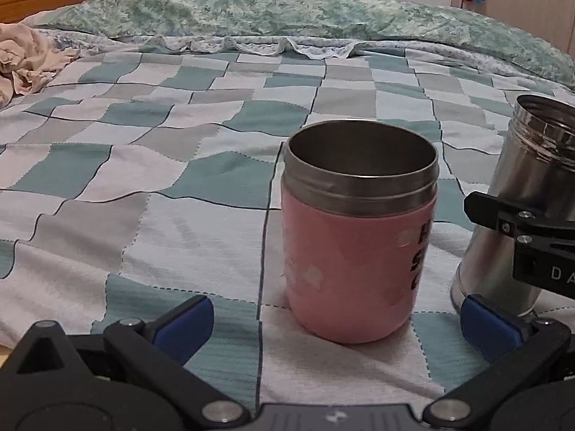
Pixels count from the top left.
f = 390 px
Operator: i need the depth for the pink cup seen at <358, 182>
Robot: about 167 mm
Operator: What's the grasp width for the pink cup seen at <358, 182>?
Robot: about 74 mm
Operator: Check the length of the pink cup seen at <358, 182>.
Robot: about 129 mm
